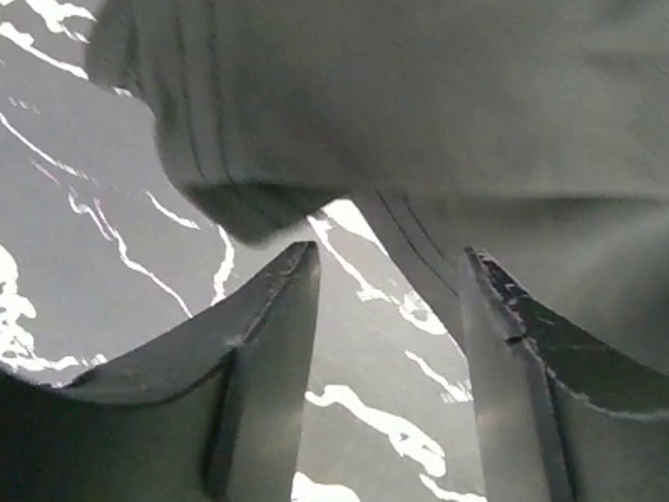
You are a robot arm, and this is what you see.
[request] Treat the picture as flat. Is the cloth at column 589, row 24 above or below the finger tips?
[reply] above
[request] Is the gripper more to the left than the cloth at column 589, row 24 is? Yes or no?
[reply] yes
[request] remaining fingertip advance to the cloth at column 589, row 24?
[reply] ~1.2 inches
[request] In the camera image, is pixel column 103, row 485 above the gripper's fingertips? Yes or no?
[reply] no
